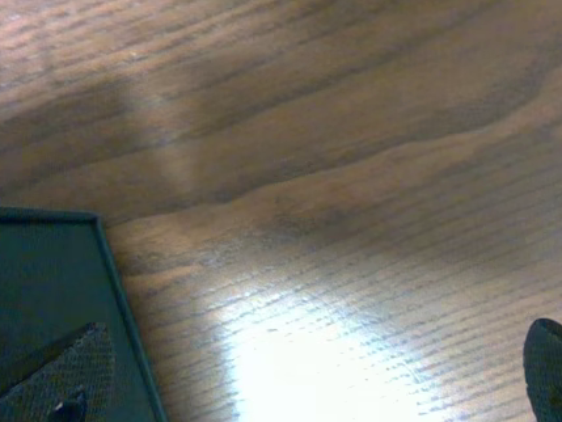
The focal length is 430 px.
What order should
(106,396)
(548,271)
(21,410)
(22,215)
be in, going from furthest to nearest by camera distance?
(548,271) → (22,215) → (106,396) → (21,410)

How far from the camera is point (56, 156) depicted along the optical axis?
166 millimetres

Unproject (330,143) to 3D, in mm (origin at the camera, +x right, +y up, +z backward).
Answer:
(19, 25, -155)

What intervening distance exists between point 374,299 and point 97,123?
0.401 feet

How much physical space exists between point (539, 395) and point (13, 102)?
0.194 m

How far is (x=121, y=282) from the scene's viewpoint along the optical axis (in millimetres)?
159

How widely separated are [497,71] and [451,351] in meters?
0.103

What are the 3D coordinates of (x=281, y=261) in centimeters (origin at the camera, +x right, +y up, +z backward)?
(0.0, -1.8, -15.6)

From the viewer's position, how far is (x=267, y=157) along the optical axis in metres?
0.157

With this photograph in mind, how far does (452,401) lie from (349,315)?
0.048 metres

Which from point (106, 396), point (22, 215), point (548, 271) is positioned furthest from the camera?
point (548, 271)

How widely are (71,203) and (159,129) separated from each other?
0.043 m

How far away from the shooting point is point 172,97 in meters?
0.162

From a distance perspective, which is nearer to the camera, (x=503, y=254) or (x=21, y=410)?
(x=21, y=410)

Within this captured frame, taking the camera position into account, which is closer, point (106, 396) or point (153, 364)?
point (106, 396)

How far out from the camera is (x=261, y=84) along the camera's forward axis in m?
0.158

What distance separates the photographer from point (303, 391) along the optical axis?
0.154 metres

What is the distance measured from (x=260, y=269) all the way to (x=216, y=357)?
0.036 m

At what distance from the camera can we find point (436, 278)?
150mm

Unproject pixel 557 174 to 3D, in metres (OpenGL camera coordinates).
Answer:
(0.100, 0.013, -0.146)

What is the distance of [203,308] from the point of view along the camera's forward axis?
0.159 m

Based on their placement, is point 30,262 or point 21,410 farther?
point 30,262

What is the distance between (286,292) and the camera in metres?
0.156
